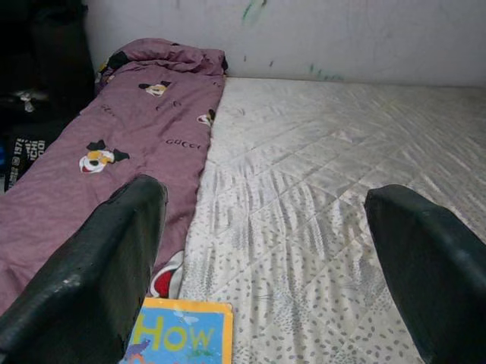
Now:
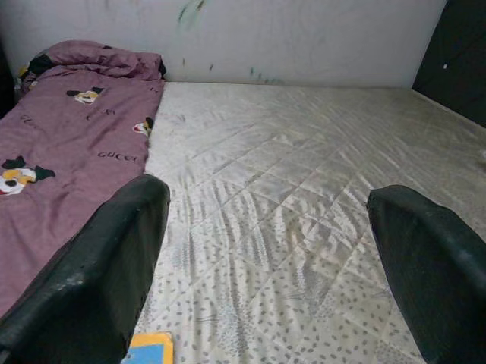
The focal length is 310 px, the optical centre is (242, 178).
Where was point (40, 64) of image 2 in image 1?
[118, 60]
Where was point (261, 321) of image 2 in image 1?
[316, 305]
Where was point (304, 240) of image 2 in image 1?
[362, 235]
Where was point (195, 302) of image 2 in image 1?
[253, 281]
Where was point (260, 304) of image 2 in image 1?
[315, 290]
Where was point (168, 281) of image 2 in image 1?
[228, 260]
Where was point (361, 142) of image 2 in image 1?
[426, 141]
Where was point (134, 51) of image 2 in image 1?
[200, 48]
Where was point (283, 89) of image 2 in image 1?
[343, 86]
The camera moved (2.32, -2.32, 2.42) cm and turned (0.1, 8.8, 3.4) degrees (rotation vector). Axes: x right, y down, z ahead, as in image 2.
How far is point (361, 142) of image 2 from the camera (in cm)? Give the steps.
In image 1: (426, 141)
Lens distortion: small
Without the rotation = (426, 141) rotated by (-0.1, -8.8, -3.4) degrees = (364, 136)
Disparity in y = 136 - 142 = -6 px, too small to triangulate
Depth ≈ 102.1 cm
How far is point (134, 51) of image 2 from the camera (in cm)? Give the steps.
In image 1: (200, 48)
Lens distortion: small
Without the rotation = (200, 48) rotated by (-0.1, -8.8, -3.4) degrees = (142, 48)
Disparity in x = 142 - 134 = 8 px, too small to triangulate
Depth ≈ 126.2 cm
